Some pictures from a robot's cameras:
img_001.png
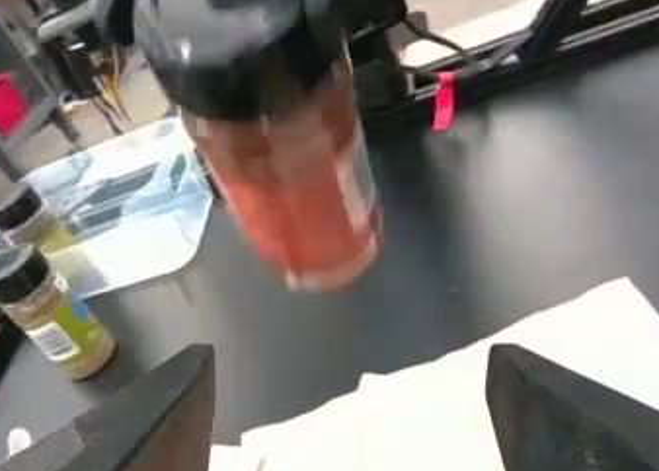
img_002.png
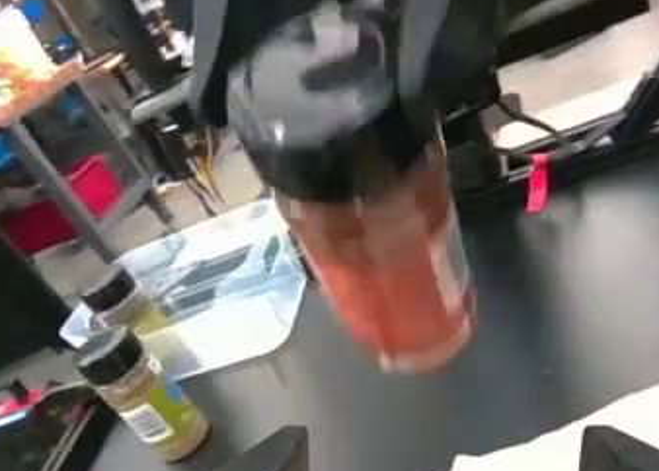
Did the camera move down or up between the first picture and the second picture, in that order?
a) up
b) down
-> a
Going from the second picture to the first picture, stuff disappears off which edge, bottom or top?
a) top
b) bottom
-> a
